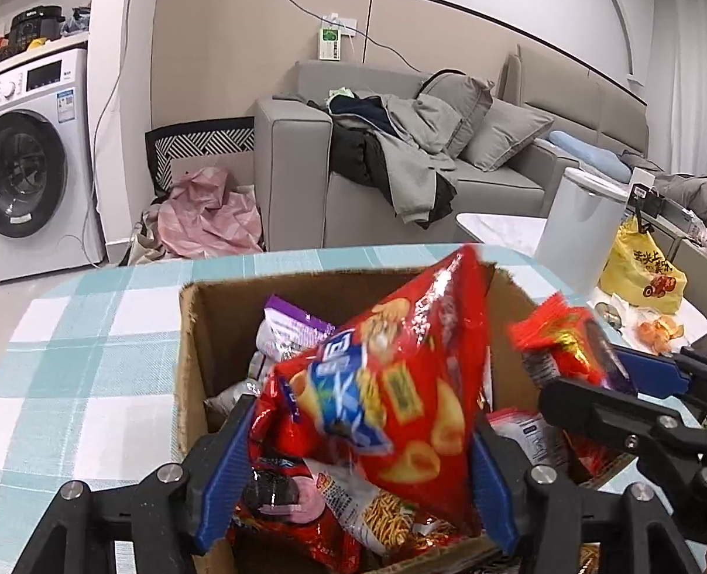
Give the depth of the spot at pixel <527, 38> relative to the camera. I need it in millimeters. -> The camera is 1852 millimeters from the spot at pixel <527, 38>.
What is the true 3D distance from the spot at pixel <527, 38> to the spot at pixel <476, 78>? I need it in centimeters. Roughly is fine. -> Close to 101 centimeters.
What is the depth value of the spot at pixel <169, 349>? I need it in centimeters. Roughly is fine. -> 33 centimeters from the camera.
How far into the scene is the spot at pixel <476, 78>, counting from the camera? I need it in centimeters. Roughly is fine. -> Approximately 149 centimeters.
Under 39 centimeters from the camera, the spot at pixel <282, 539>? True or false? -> True
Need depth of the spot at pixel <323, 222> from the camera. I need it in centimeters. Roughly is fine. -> I'd estimate 134 centimeters.
